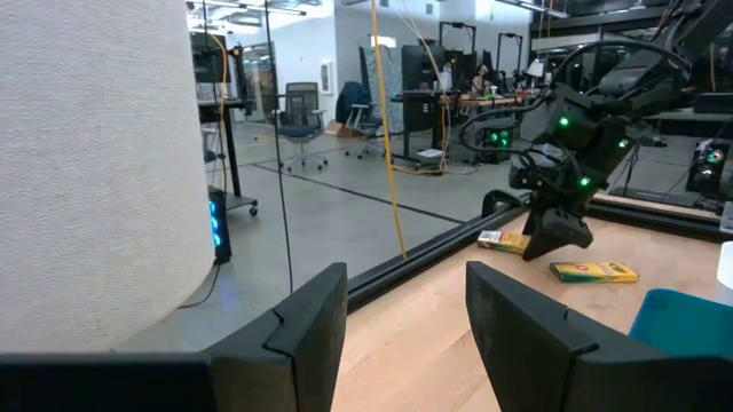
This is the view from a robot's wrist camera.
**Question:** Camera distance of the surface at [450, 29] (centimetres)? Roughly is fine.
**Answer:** It's 485 cm away.

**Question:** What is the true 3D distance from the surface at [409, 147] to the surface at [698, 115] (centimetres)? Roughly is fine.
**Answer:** Somewhere around 384 cm.

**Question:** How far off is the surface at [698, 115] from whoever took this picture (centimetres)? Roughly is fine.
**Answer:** Maybe 105 cm.

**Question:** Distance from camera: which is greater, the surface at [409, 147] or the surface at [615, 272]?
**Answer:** I'd go with the surface at [409, 147].

